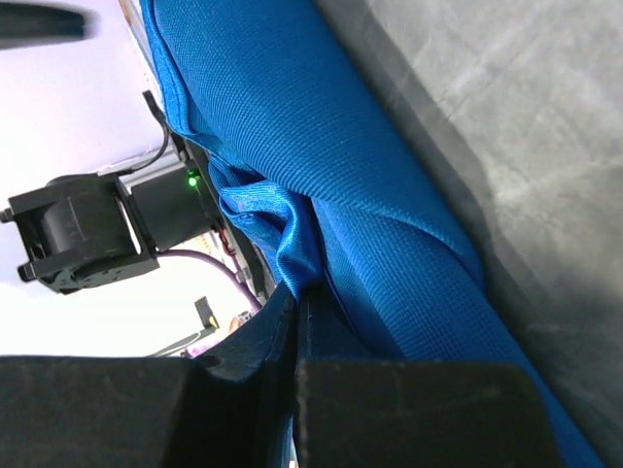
Looking through the camera, the spot at pixel (209, 190) is about 34.8 centimetres away.
Looking through the camera, the spot at pixel (133, 175) is about 36.5 centimetres away.
Looking through the camera, the spot at pixel (1, 102) is about 50.9 centimetres away.
Looking through the camera, the spot at pixel (61, 223) is about 30.2 centimetres away.
